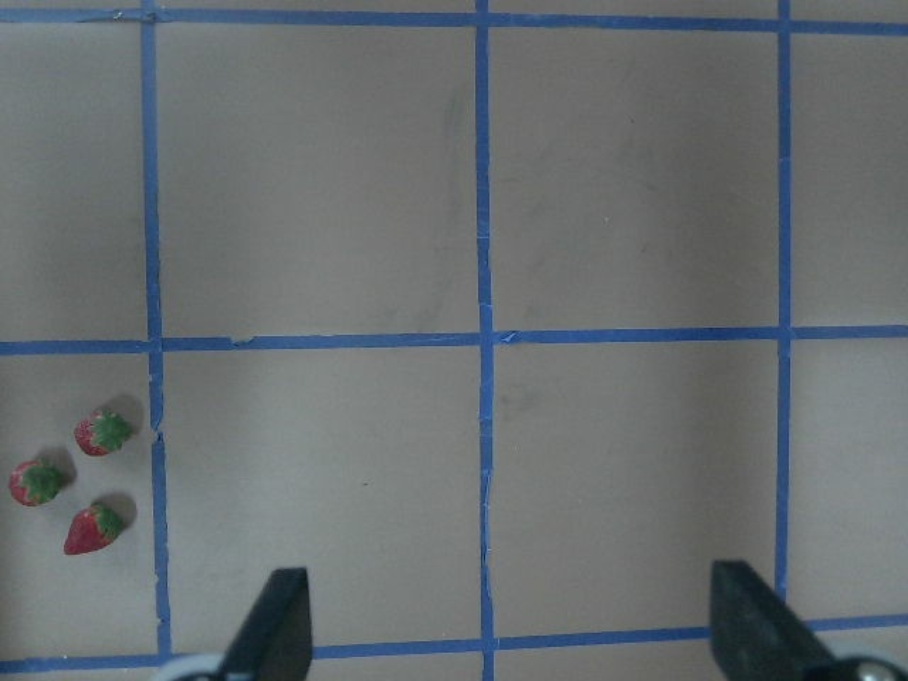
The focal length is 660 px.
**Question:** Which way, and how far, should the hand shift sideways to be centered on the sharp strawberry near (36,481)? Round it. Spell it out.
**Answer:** Left by thirty-one centimetres.

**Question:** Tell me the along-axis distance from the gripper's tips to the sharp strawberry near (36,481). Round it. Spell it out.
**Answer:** Twenty-eight centimetres.

